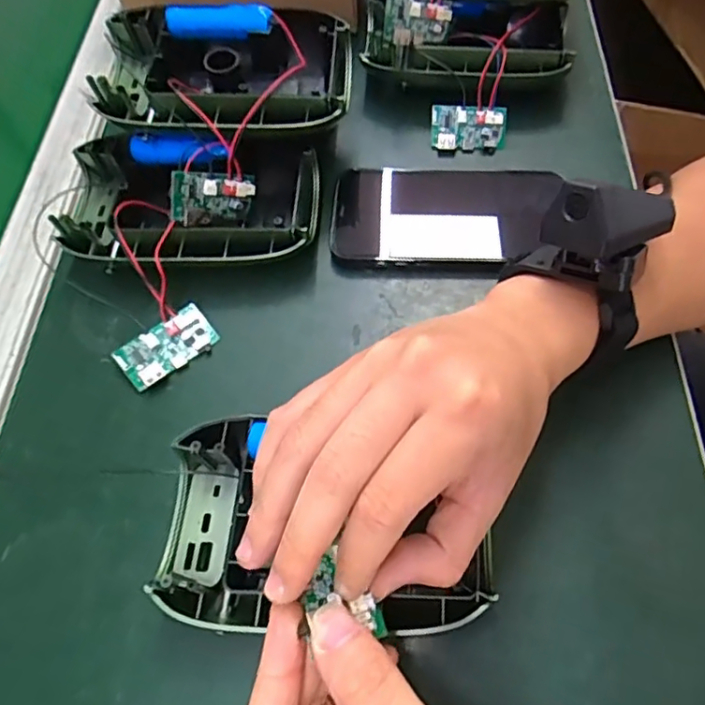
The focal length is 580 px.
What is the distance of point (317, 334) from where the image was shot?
0.373 m

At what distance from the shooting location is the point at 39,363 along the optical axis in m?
0.383

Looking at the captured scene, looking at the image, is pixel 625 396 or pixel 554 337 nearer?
pixel 554 337

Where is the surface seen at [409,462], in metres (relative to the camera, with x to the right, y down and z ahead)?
(0.020, 0.036, 0.191)

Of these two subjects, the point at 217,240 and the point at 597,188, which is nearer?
the point at 597,188

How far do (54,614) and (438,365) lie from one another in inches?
9.49

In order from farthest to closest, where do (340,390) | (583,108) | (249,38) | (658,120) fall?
(658,120) → (583,108) → (249,38) → (340,390)

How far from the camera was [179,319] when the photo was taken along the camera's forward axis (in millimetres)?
374

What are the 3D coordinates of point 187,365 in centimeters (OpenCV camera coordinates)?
(-9.6, 0.7, 37.1)

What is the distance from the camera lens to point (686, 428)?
31.4 centimetres

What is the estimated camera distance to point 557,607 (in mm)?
281

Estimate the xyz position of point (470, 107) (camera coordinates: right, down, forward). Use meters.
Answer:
(0.090, -0.182, 0.421)

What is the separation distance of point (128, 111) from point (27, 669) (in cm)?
31.2

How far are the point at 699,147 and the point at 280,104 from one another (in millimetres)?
589

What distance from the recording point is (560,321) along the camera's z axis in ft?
0.860

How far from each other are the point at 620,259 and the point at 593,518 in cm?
14.3

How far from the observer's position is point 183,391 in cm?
36.3

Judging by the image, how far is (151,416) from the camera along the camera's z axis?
0.357m

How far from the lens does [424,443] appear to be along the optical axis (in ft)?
0.624

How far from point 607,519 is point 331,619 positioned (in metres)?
0.173

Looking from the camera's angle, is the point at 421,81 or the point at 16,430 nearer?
the point at 16,430

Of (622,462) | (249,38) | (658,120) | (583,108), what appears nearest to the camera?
(622,462)

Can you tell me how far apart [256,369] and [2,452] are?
14.5 centimetres
